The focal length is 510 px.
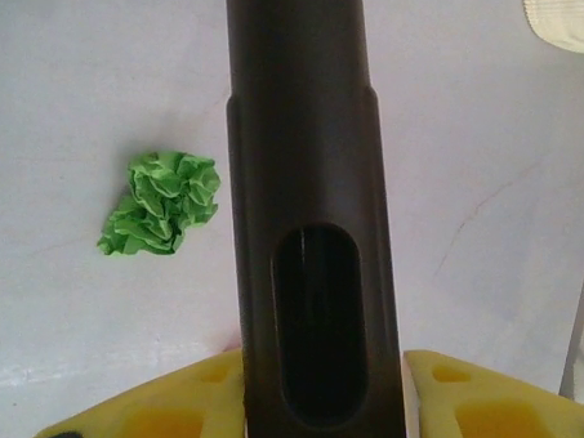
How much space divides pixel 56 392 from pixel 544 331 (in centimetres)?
55.2

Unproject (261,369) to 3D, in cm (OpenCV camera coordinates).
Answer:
(-0.4, 2.1, 7.4)

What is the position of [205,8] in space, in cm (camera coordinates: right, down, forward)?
(-5.0, -12.1, 28.7)

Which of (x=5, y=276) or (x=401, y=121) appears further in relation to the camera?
(x=401, y=121)

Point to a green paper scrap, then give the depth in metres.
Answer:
(159, 206), 0.278 metres

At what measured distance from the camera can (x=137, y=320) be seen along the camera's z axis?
311 millimetres

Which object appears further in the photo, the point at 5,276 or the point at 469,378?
the point at 5,276

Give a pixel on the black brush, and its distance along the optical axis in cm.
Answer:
(301, 135), 7.2 cm

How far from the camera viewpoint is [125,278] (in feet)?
0.985

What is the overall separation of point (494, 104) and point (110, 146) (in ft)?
1.138

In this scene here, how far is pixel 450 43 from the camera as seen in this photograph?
16.02 inches

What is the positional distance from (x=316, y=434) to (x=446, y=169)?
39.9 cm

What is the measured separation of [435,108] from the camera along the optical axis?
41.4cm

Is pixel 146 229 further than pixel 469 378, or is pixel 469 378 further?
pixel 146 229

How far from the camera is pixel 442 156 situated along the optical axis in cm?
43.3

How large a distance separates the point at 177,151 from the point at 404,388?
0.794ft

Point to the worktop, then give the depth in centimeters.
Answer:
(56, 32), 24.9 centimeters

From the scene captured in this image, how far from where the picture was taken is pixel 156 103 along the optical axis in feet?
0.936

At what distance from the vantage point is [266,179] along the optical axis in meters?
0.073

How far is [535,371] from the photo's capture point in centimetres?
62.8
